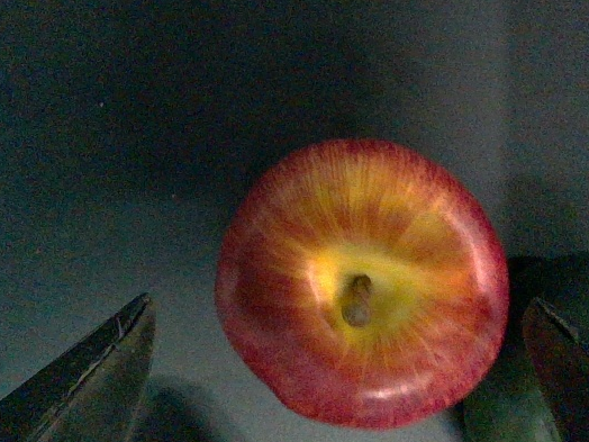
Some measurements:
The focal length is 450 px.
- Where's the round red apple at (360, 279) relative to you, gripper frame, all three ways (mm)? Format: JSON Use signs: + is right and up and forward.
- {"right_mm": 5, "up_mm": 6, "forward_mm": 4}
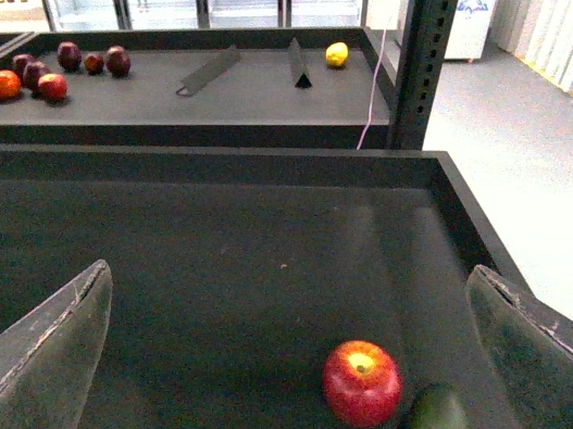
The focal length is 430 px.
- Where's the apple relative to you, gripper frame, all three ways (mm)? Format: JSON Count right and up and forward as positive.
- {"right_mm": 100, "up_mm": -320, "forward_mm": 197}
